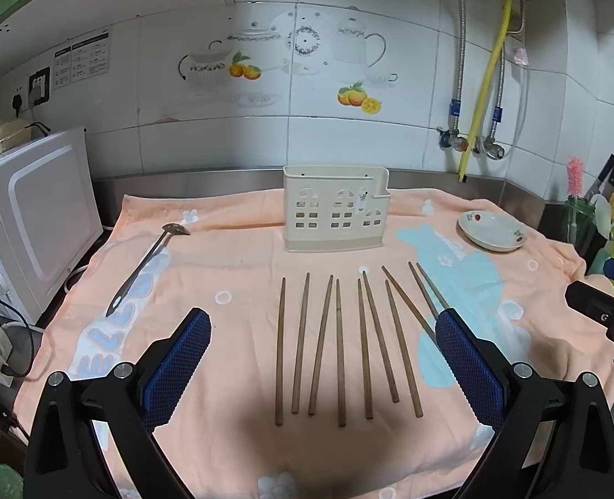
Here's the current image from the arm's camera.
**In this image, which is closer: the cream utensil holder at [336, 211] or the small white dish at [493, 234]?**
the cream utensil holder

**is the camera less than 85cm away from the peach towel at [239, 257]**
yes

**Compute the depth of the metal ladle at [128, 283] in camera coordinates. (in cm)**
approximately 37.9cm

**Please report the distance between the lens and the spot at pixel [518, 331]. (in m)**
approximately 0.323m

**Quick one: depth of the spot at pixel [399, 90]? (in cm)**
approximately 51.8cm

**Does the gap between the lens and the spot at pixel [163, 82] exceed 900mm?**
no

